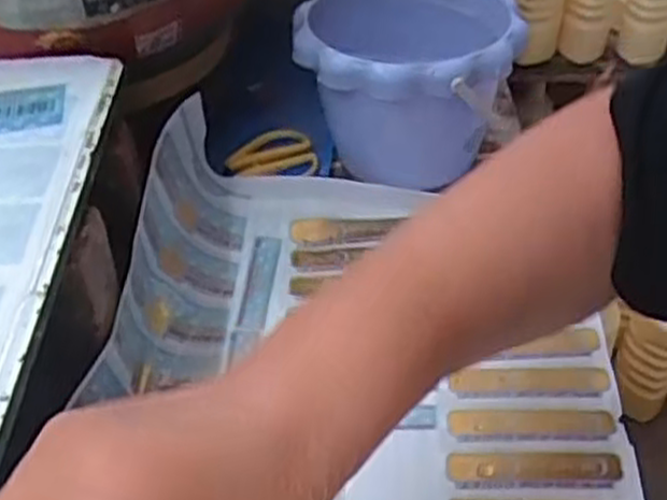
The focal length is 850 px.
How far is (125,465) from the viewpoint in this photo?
21.5 centimetres

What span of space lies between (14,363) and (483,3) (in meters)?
0.408

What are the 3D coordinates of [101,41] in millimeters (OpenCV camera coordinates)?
(-134, -119, 523)

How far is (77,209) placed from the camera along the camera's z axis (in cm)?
41.9

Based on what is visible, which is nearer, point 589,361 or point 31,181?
point 31,181

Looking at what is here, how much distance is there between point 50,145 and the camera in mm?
450

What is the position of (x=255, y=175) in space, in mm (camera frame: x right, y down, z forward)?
(-56, -52, 632)

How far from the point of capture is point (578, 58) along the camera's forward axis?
1.440 m

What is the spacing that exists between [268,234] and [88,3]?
179 mm

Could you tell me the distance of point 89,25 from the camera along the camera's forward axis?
0.513 meters

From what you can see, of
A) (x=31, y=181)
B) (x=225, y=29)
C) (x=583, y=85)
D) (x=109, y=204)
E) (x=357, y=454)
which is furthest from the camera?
(x=583, y=85)

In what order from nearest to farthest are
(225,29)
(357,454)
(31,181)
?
1. (357,454)
2. (31,181)
3. (225,29)

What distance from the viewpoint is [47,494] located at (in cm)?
22.0

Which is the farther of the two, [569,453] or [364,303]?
[569,453]

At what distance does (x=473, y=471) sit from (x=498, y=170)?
173 mm

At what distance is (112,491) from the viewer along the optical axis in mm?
211

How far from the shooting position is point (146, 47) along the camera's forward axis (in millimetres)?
544

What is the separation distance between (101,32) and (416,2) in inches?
9.70

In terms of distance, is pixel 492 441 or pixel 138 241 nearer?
pixel 492 441

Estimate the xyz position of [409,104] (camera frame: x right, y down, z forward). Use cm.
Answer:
(5.0, -9.2, 56.0)

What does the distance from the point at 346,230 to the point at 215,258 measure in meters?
0.094

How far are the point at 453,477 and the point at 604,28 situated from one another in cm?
117.4

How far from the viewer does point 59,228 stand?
401 millimetres
